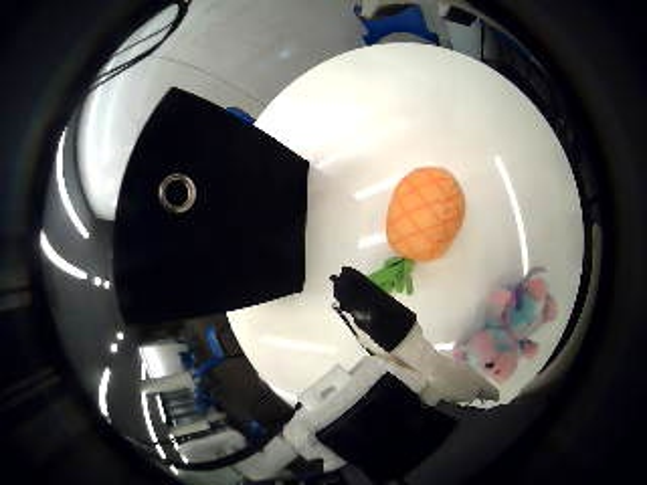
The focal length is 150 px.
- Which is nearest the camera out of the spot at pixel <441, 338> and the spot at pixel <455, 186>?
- The spot at pixel <455, 186>
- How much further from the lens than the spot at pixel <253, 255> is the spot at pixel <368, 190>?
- 31 mm
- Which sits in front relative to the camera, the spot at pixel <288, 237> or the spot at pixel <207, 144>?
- The spot at pixel <207, 144>
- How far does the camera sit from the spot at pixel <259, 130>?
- 193 mm
